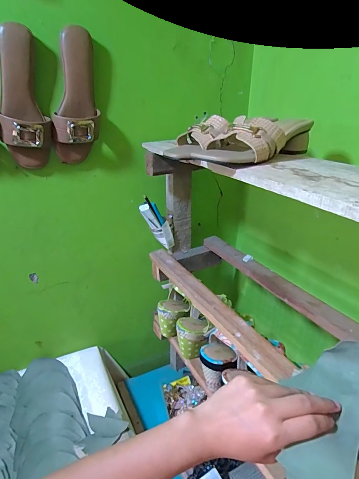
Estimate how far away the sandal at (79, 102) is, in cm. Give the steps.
Endpoints: (83, 27), (70, 164)
Actual size: about 27.7 cm
Apparent size = sqrt((83 - 70)^2 + (164 - 27)^2) = 138 px
Focal length: about 300 px
Depth = focal length * actual size / apparent size = 300 * 27.7 / 138 = 60.2 cm
